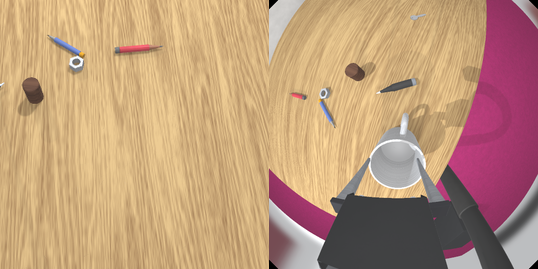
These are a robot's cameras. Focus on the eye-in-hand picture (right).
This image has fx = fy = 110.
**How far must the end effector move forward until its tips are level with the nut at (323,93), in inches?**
4.3

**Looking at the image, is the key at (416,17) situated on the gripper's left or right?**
right

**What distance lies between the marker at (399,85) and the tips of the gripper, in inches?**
6.0

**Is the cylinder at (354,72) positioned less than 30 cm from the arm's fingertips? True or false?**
true

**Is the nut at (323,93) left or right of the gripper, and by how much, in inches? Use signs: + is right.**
-7.5

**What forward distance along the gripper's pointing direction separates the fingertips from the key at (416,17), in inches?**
4.1

